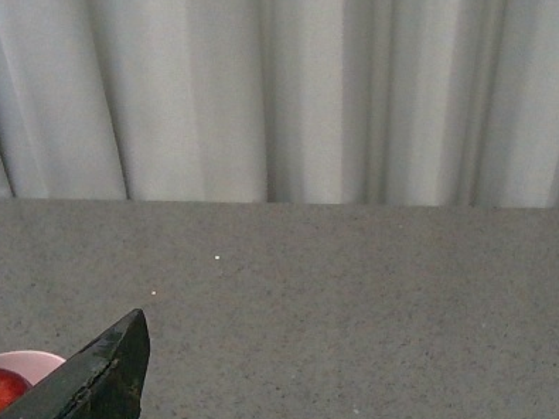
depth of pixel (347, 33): 0.595 metres
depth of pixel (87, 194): 0.725 metres
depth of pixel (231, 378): 0.472 metres
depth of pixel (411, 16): 0.604 metres
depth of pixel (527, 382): 0.453 metres
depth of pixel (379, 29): 0.621 metres
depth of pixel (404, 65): 0.635 metres
